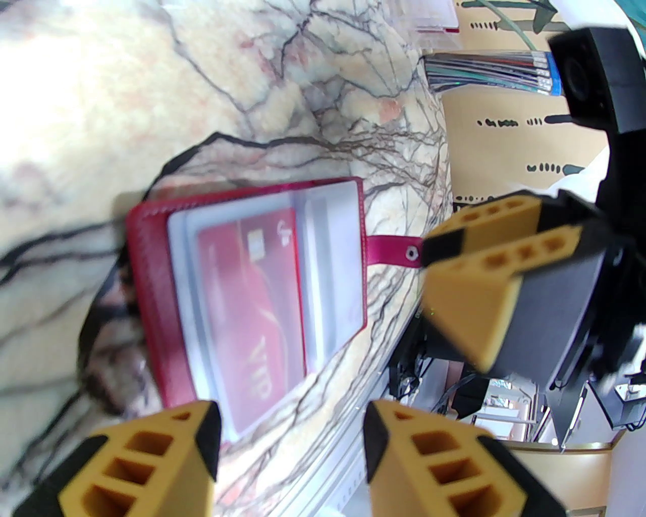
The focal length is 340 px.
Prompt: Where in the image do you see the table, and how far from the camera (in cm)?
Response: (75, 126), 7.5 centimeters

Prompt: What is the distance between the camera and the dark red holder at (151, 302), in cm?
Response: 9.4

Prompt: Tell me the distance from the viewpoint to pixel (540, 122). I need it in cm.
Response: 43.9

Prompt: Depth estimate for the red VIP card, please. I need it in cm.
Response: 12.6

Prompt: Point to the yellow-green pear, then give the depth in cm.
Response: yellow-green pear not visible

